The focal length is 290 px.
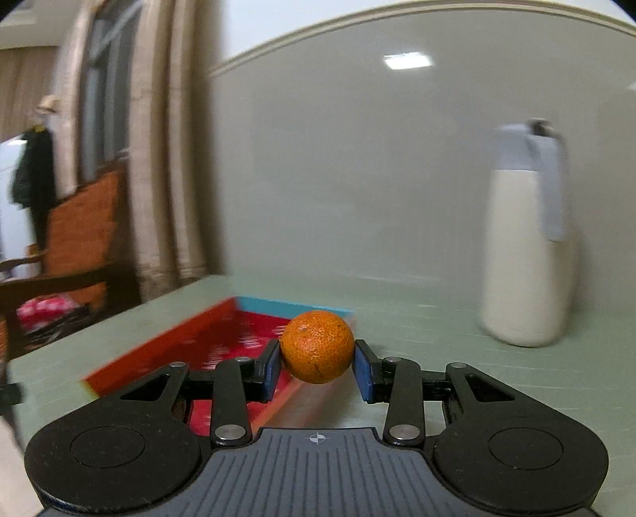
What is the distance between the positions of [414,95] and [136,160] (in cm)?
66.2

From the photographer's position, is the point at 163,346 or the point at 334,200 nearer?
the point at 163,346

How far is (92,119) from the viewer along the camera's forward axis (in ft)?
4.457

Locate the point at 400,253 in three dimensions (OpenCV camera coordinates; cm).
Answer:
(14.7, -3.6, 50.7)

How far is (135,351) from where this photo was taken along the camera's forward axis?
24.7 centimetres

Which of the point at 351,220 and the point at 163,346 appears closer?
the point at 163,346

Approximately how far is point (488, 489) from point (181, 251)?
75.1 centimetres

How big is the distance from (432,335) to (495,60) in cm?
45.5

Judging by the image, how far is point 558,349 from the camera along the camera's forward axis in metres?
0.270

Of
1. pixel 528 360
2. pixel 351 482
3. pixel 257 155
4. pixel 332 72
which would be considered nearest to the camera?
pixel 351 482

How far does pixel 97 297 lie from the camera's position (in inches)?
29.93

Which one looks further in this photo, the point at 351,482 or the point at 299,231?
the point at 299,231

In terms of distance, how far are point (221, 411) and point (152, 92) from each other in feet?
2.616

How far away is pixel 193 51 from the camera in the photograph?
606 millimetres

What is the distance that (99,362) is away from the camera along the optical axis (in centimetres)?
31.6

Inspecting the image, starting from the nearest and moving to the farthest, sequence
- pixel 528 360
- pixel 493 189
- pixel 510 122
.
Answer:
1. pixel 528 360
2. pixel 493 189
3. pixel 510 122

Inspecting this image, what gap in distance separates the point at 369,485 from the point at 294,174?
0.588m

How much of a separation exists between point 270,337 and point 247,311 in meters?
0.046

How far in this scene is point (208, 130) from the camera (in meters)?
0.668

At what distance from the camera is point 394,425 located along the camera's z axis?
0.060 meters

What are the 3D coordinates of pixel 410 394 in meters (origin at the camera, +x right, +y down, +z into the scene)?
(0.026, 0.032, 0.073)

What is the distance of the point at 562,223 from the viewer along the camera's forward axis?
0.208 meters

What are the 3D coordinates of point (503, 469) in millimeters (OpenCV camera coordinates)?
(35, 37, 39)
